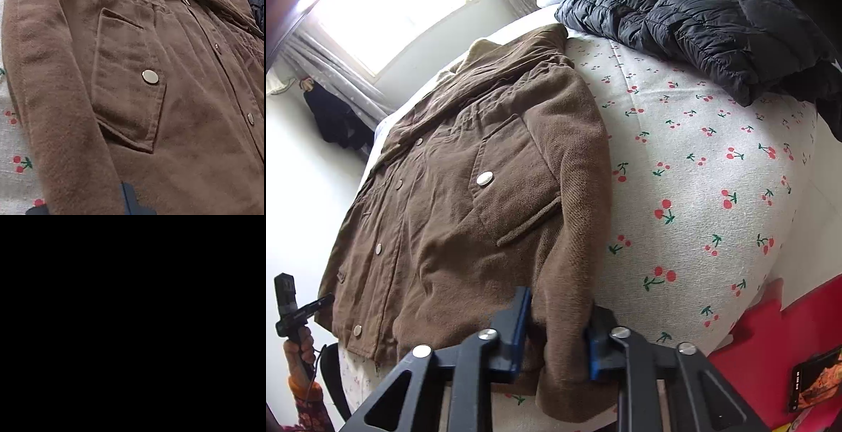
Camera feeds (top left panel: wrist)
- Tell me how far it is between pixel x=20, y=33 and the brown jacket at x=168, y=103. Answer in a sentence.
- It's about 0.122 m.
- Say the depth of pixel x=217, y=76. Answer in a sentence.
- The depth is 0.264 m.
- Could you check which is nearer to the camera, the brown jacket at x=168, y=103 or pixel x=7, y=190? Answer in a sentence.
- That would be pixel x=7, y=190.
